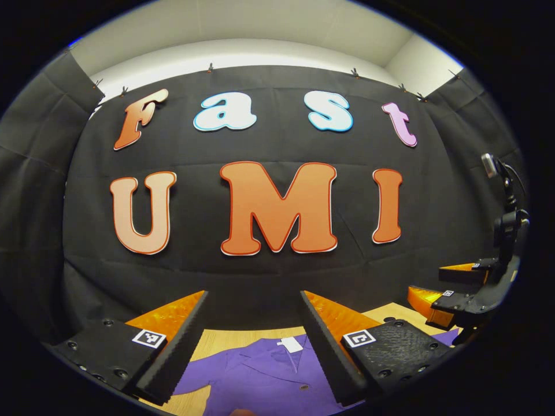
The scene depth at the white neck tag at (x=292, y=345) is fifty-two centimetres.
The estimated distance from pixel (x=277, y=126) to the wooden table at (x=229, y=338) is one hundred one centimetres.
The camera's distance to pixel (x=167, y=256) comes out to fifty-eight centimetres.
From where the picture was taken, the wooden table at (x=229, y=338) is about fifty-seven centimetres away.
From the camera's viewpoint, the farther of pixel (x=150, y=329) and pixel (x=230, y=167) is pixel (x=230, y=167).
Pixel (x=277, y=126) appears at a camera distance of sixty-six centimetres.
